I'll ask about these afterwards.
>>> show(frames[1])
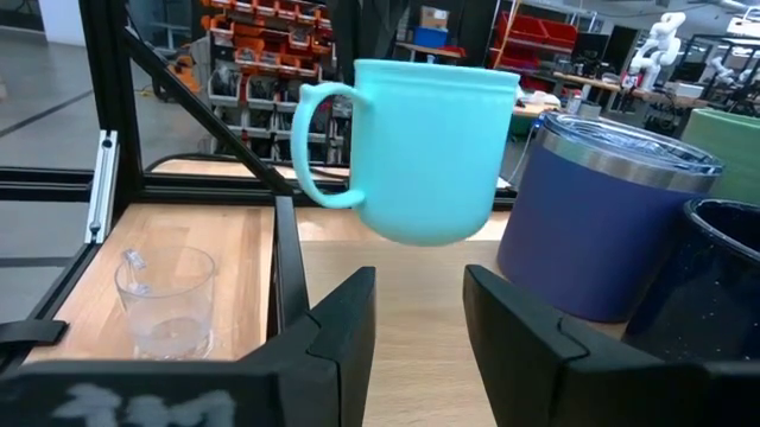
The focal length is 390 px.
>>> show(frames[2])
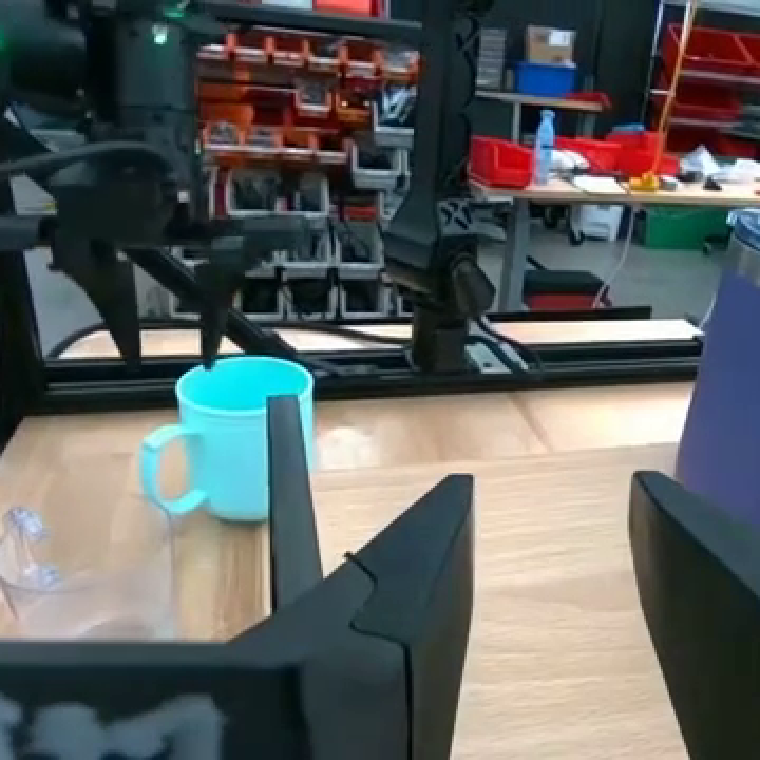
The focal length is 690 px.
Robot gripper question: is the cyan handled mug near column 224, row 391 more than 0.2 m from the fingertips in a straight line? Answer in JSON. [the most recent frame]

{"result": true}

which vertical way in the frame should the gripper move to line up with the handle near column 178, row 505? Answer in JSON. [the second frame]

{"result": "down"}

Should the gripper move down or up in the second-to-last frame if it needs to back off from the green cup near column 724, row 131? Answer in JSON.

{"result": "down"}

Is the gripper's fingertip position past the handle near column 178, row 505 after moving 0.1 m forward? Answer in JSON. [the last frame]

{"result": false}

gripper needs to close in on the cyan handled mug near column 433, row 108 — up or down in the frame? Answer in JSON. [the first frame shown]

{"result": "up"}

